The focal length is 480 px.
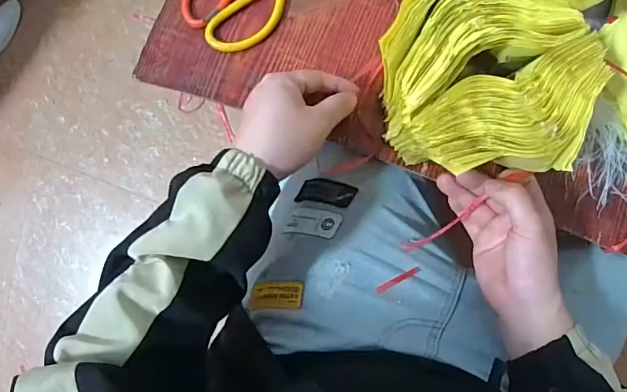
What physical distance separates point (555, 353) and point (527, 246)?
97 millimetres

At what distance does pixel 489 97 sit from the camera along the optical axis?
359 mm

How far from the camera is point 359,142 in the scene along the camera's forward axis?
0.486m

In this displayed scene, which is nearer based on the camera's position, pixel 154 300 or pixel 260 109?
pixel 154 300

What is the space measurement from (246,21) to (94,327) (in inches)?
13.32

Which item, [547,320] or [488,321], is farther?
[488,321]

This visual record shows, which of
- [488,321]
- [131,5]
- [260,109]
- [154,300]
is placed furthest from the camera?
[131,5]

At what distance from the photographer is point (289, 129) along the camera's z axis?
38.4 centimetres

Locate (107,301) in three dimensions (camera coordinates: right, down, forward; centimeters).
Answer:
(-15.9, 7.5, 33.7)

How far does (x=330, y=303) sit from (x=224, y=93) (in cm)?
24.1

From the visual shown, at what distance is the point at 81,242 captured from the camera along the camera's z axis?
94.9 centimetres

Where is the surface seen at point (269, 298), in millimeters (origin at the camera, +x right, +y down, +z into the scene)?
(-45, 100, 466)

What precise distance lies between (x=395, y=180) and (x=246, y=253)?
196mm

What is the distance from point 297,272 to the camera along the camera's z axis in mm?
466

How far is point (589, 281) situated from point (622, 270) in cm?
4.6

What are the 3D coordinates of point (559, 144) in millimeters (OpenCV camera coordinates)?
(200, -47, 360)

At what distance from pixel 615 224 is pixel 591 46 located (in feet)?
0.744

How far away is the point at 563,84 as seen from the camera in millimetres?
355

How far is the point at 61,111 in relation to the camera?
95.9cm

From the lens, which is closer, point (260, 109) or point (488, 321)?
point (260, 109)

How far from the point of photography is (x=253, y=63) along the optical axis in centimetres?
49.1

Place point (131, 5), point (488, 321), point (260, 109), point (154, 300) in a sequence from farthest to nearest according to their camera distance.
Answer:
point (131, 5), point (488, 321), point (260, 109), point (154, 300)

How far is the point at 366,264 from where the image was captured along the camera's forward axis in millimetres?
464
